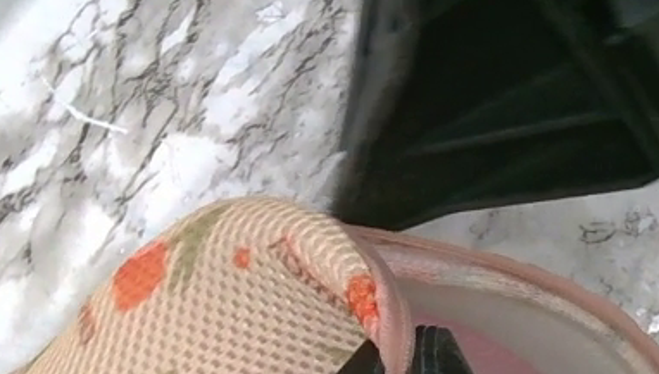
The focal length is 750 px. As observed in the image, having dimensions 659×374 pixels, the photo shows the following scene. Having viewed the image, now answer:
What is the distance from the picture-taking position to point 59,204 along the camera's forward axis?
304 millimetres

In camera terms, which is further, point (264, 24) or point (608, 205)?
point (264, 24)

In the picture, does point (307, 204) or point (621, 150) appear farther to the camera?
point (307, 204)

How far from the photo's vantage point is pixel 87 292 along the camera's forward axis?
0.297 meters

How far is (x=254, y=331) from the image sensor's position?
6.84 inches

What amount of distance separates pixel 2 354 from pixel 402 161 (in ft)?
0.685

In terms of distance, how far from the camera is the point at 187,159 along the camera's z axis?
299 mm

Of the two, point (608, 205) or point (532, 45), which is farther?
point (608, 205)

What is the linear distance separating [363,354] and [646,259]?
0.601 ft

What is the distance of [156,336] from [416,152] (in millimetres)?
83

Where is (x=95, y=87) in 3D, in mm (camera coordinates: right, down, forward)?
(-88, -38, 309)

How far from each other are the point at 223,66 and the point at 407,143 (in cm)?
16.3

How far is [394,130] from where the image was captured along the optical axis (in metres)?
0.149

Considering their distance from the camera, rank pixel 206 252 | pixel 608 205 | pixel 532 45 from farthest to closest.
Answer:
pixel 608 205 → pixel 206 252 → pixel 532 45

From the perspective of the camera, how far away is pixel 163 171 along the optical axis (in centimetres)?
29.9

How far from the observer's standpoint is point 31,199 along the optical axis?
306 mm

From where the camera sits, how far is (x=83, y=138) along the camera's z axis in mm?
306

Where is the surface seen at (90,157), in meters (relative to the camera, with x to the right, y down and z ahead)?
(-0.090, -0.010, 0.305)

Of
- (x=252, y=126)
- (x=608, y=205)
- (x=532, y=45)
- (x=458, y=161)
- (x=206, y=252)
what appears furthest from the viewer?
(x=252, y=126)

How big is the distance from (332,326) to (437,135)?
0.159ft

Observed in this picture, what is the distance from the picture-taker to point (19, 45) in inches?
12.43

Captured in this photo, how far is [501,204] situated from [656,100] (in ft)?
0.177

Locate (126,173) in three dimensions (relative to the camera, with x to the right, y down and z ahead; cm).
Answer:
(-7.6, -0.5, 30.1)
